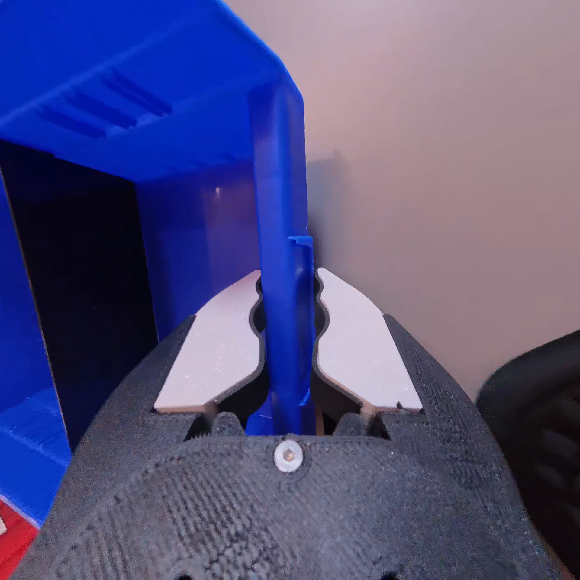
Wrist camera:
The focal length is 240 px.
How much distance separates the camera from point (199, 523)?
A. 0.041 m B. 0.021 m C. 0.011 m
A
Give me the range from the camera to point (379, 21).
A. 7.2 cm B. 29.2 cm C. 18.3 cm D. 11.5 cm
D
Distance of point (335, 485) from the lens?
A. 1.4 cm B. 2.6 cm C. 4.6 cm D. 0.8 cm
C
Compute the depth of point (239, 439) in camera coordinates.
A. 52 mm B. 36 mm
A
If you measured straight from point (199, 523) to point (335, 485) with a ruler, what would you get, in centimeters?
2.4 cm.
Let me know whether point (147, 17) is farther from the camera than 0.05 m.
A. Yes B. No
A
